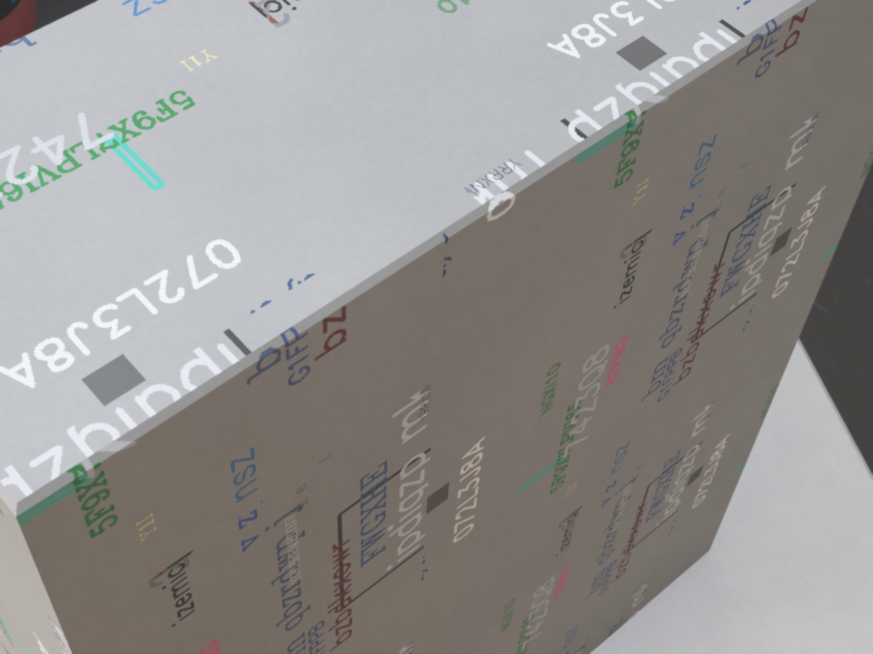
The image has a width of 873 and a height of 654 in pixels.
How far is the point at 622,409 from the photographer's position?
0.237m

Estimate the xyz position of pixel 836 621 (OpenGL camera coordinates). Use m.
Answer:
(0.100, -0.074, -0.350)

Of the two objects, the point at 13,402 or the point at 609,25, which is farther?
the point at 609,25

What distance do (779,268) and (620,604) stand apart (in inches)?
4.49

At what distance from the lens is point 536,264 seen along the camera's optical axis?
17.7 centimetres

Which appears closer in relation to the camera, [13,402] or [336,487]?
[13,402]

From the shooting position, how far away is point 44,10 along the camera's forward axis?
473 millimetres

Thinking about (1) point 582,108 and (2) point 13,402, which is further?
(1) point 582,108

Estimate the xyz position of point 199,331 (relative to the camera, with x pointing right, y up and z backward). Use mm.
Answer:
(-25, -1, -146)

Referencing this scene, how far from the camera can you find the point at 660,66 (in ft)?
0.569

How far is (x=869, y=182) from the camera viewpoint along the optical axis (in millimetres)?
757

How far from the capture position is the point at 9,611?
19.2cm

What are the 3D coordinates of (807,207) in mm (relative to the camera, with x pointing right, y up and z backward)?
(63, 20, -236)

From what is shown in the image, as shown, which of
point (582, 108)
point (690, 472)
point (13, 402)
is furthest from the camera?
point (690, 472)

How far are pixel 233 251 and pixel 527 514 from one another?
102 millimetres

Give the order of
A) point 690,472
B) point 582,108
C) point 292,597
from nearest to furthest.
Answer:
point 582,108
point 292,597
point 690,472

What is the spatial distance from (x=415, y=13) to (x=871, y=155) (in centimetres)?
10.2

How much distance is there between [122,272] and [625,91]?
6.5cm

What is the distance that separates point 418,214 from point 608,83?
0.032 meters

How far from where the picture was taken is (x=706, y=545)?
353mm

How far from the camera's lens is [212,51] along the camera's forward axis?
172 millimetres

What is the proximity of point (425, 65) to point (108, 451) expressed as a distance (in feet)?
0.211

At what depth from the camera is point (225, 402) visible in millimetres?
146
